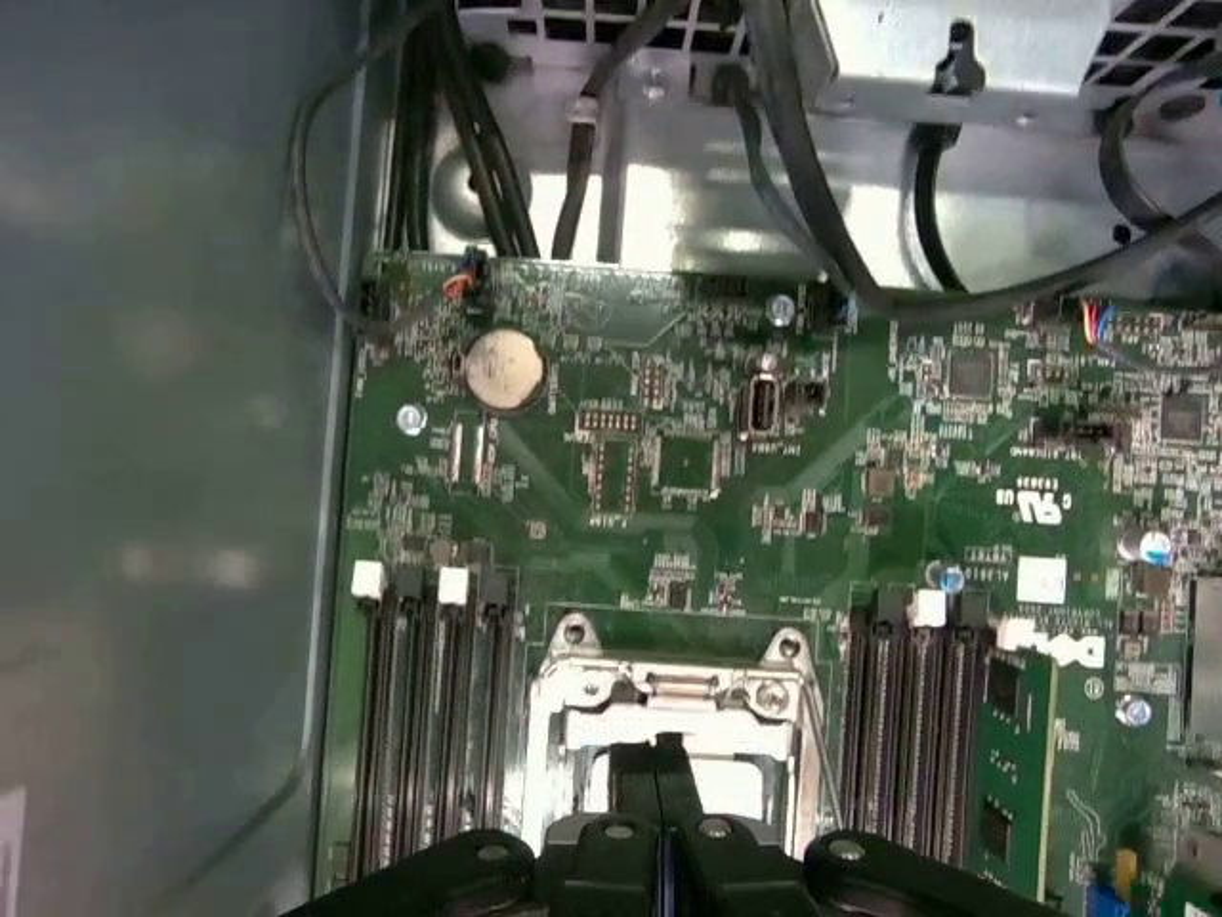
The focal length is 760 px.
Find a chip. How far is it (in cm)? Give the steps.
Position in the image: (969, 363)
Edges: (970, 350), (970, 398)
Size in the image = 398 - 350 = 48 px
Real size ≈ 1.3 cm
Depth = focal length · real size / size in the image = 760 · 1.3 / 48 = 20.6 cm
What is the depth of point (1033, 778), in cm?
16.8
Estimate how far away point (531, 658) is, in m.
0.20
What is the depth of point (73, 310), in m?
0.10
